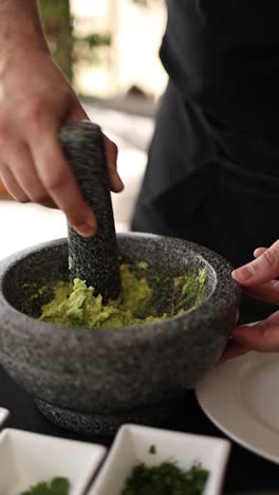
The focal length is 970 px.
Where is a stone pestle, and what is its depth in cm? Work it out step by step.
Position in the image: (97, 197)
Opposite edges: (82, 121), (104, 300)
Size in the image = sqrt((104 - 82)^2 + (300 - 121)^2) = 180 px
True size ≈ 14.5 cm
Distance from the camera = focal length * true size / size in the image = 970 * 14.5 / 180 = 78.1 cm
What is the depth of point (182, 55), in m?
1.007
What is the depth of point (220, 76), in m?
0.979
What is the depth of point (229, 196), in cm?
104.6
